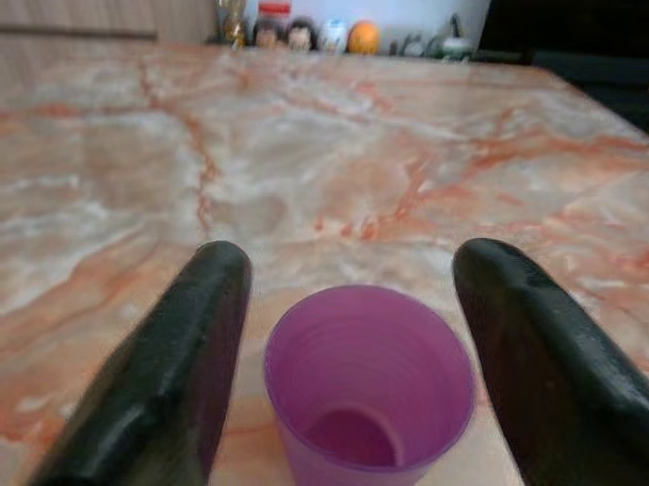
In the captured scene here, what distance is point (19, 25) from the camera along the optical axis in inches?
32.39

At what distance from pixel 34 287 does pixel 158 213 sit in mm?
101

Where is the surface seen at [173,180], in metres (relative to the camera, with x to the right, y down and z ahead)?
(-0.136, -0.058, 0.369)

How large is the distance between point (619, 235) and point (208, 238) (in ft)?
1.111

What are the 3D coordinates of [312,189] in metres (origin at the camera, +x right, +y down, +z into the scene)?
(-0.011, -0.049, 0.368)

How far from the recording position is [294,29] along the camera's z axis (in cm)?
118.4

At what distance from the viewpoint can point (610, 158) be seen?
0.464 metres

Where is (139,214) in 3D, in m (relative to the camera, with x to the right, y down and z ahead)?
(-0.149, -0.025, 0.328)

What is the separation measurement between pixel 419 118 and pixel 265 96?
207 millimetres

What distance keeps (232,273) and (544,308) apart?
6.0cm

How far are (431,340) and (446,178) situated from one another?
276 millimetres

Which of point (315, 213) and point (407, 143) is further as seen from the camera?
point (407, 143)

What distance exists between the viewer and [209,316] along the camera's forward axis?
0.070 meters

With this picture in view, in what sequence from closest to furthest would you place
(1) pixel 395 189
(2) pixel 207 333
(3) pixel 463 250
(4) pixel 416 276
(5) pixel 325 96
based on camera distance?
1. (2) pixel 207 333
2. (3) pixel 463 250
3. (4) pixel 416 276
4. (1) pixel 395 189
5. (5) pixel 325 96

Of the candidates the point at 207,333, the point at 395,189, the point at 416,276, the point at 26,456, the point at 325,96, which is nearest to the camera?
the point at 207,333

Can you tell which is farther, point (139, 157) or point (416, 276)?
point (139, 157)

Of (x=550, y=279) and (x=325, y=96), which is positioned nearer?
(x=550, y=279)

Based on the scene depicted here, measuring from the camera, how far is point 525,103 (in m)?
0.594

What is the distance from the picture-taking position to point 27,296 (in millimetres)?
256

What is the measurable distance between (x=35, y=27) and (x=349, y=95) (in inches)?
27.77

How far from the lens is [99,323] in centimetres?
24.3

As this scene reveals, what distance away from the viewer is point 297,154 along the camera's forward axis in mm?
422

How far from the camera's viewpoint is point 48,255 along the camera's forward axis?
28.6 cm
